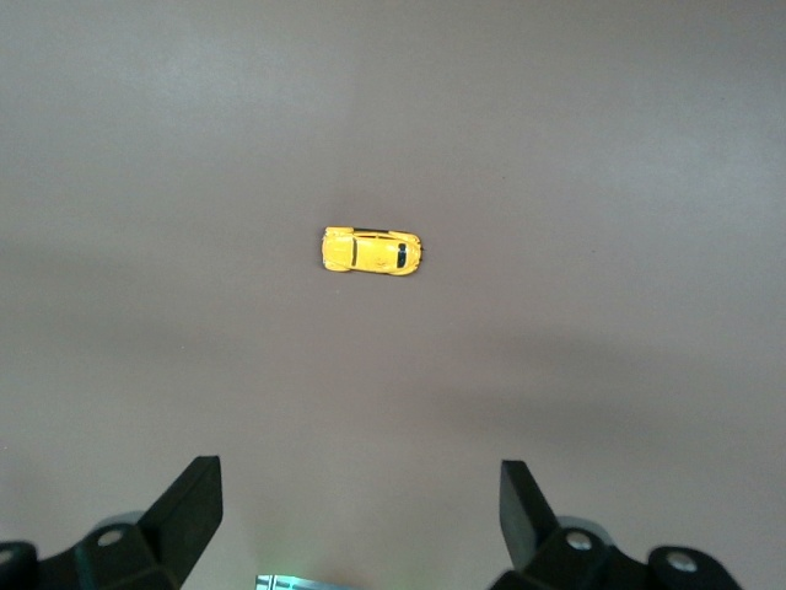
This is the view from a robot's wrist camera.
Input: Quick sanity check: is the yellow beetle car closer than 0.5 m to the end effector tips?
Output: Yes.
